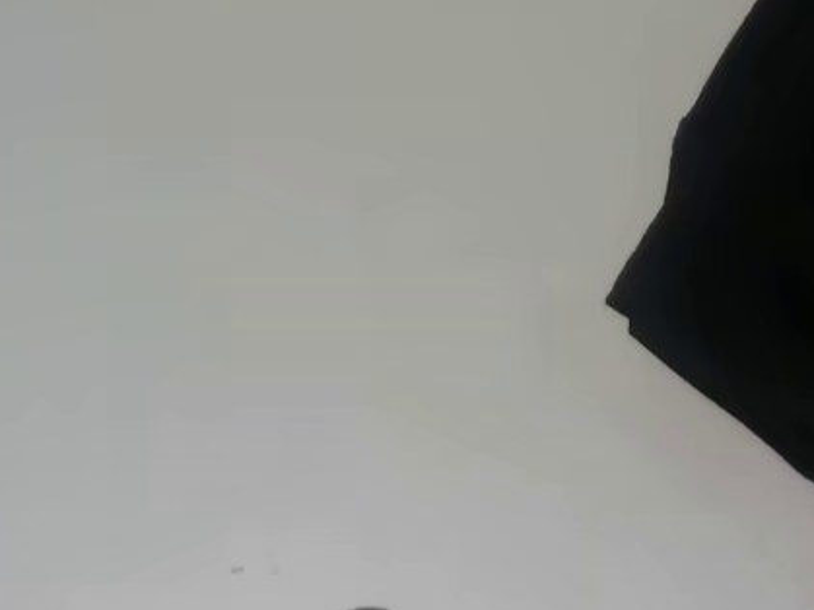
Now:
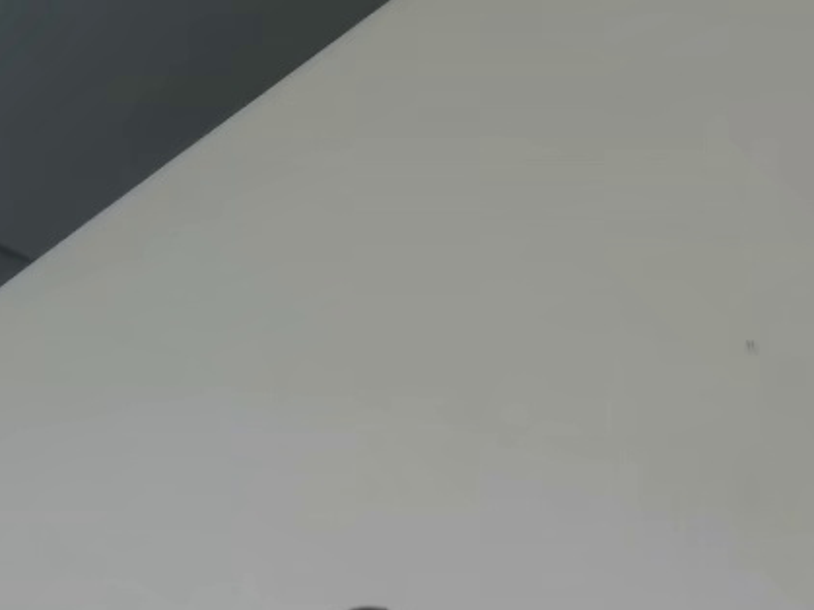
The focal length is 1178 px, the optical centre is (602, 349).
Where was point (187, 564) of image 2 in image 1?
[12, 470]
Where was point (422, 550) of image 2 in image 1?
[321, 451]
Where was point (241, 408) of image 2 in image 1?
[62, 256]
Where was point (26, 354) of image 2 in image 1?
out of view
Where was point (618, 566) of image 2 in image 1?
[591, 470]
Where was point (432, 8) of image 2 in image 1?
out of view
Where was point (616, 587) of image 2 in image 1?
[589, 499]
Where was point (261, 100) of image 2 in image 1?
out of view
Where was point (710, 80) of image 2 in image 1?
out of view
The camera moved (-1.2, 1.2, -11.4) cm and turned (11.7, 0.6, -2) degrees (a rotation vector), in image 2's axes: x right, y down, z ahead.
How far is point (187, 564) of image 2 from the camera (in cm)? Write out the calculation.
Match in image 1: (12, 470)
Lens distortion: small
Without the rotation = (12, 470) rotated by (-11.7, -0.6, 2) degrees = (-37, 701)
Parallax in x = -37 - 187 = -224 px
Pixels from centre = -37 - 602 = -639 px
Depth = (focal length * move right - pixels from centre * move ahead) / parallax = (1178 * (-1.2) - (-639) * (-11.4)) / (-224) = (-1413.6 - 7284.6) / (-224) = -8698.2 / (-224) = 38.8 cm
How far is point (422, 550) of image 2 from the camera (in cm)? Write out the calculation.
Match in image 1: (321, 451)
Lens distortion: small
Without the rotation = (321, 451) rotated by (-11.7, -0.6, 2) degrees = (289, 691)
Parallax in y = 691 - 550 = 141 px
Pixels from centre = 691 - 349 = 342 px
Depth = (focal length * move down - pixels from centre * move ahead) / parallax = (1178 * 1.2 - 342 * (-11.4)) / 141 = (1413.6 - (-3898.8)) / 141 = 5312.4 / 141 = 37.7 cm
